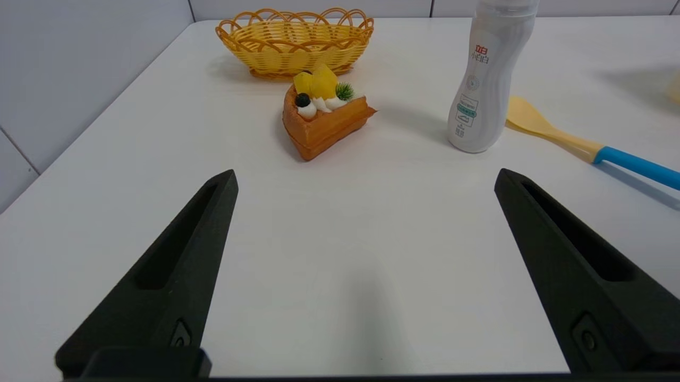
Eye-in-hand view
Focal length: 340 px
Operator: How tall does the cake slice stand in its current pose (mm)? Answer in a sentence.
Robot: Its top is 32 mm up.
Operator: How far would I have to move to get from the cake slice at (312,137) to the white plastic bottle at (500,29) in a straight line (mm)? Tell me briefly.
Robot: Estimated: 158 mm.
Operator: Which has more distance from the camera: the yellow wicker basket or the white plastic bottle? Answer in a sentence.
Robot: The yellow wicker basket, it's more distant.
